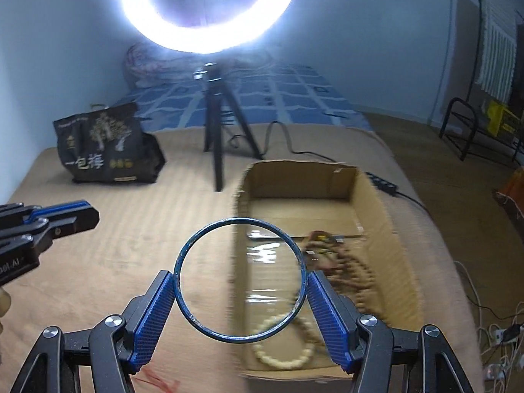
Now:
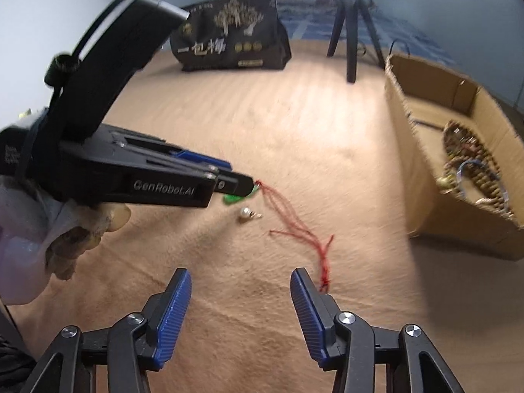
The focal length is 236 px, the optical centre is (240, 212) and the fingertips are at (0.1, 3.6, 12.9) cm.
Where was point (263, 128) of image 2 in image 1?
[126, 273]
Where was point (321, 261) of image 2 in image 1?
out of view
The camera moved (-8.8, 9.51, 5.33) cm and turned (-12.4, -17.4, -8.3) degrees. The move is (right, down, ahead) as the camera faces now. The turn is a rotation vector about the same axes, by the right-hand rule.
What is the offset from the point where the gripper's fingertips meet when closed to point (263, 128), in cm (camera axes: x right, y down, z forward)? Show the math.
Same point in image 1: (126, 273)
Lens distortion: too large to triangulate
Depth by eye ≈ 25.6 cm
Right of the camera ≈ 2.6 cm
Down from the camera ≈ -9.6 cm
From the fingertips = (right, down, depth) - fingertips = (2.6, -9.6, 25.6) - (0.1, 3.6, 12.9) = (2.5, -13.2, 12.7) cm
Between the fingers? no
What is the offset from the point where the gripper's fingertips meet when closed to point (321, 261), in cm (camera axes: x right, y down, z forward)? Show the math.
Same point in image 1: out of view, so can't triangulate
Depth by eye ≈ 15.9 cm
Right of the camera ≈ 5.8 cm
Down from the camera ≈ 3.5 cm
From the fingertips = (right, down, depth) - fingertips = (5.8, 3.5, 15.9) - (0.1, 3.6, 12.9) = (5.7, -0.1, 3.0) cm
Between the fingers? no
